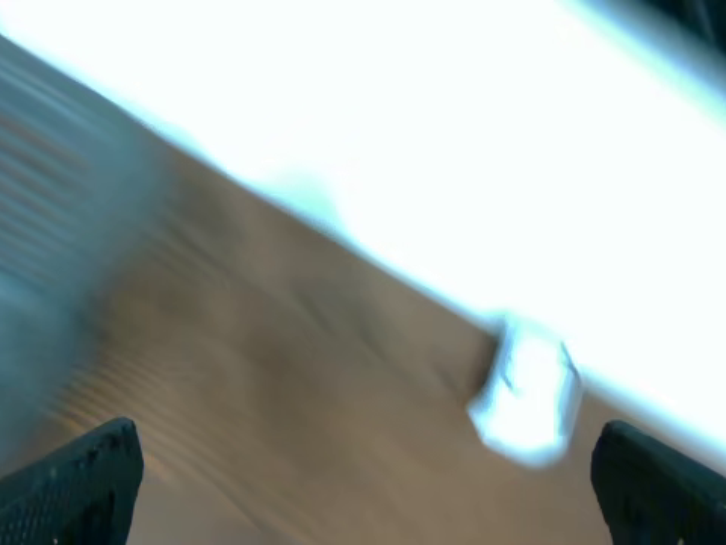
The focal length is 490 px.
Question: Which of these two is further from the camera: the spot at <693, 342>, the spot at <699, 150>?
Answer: The spot at <693, 342>.

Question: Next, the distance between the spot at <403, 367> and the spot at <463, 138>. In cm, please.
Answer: 27.4 cm.

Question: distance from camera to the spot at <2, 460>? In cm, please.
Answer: 39.5 cm.

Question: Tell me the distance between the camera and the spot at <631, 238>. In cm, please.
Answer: 51.4 cm.

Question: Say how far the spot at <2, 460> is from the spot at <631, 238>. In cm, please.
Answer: 61.8 cm.

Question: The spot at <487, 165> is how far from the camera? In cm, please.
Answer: 50.7 cm.

